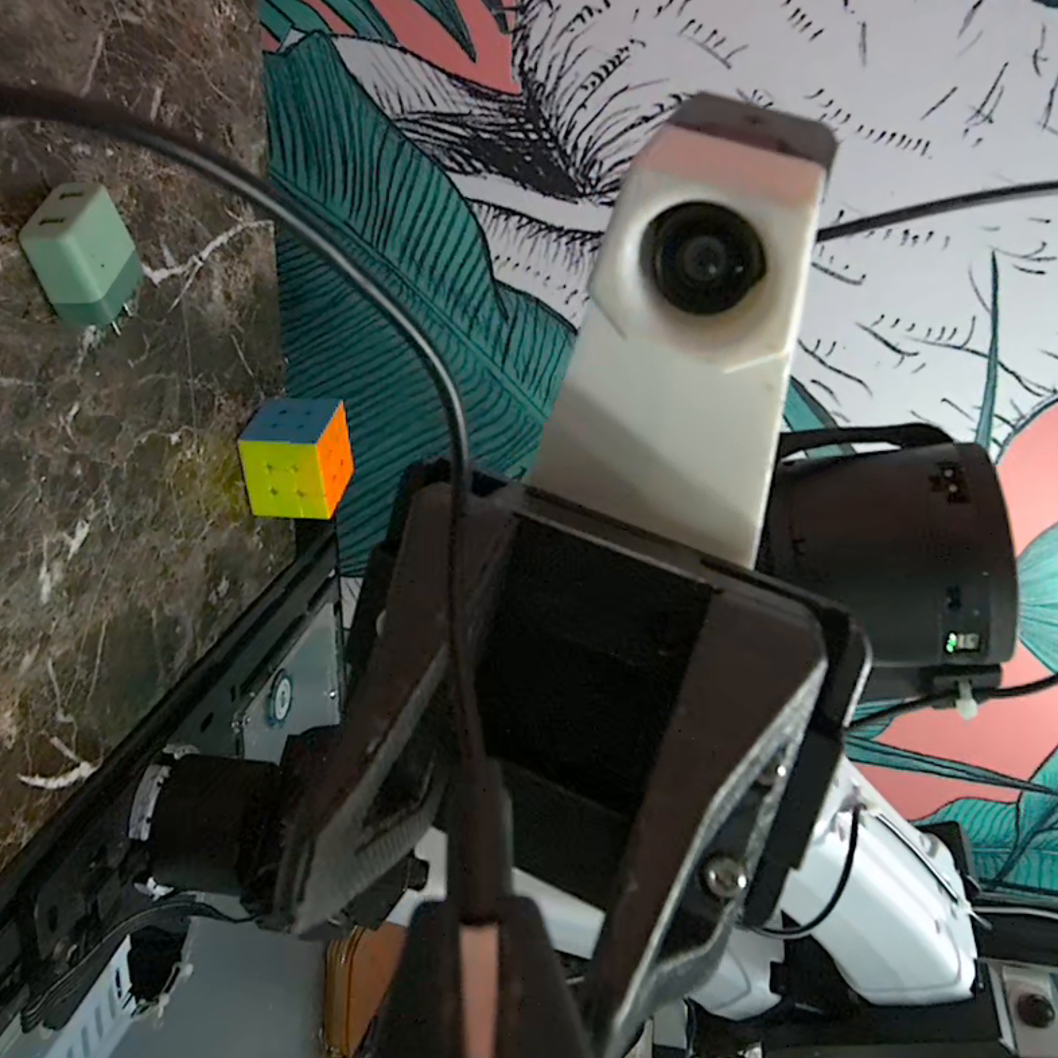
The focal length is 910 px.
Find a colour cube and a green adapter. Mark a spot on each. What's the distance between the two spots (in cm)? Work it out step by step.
Colour cube: at (296, 458), depth ≈ 58.6 cm
Green adapter: at (84, 257), depth ≈ 38.5 cm
Offset across the image ≈ 9.9 cm
Depth offset = 58.6 − 38.5 = 20.1 cm
Total distance = √(offset across the image² + depth offset²) = √(9.9² + 20.1²) = 22.4 cm
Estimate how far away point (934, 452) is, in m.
0.260
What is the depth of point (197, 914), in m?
0.520
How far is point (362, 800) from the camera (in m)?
0.127
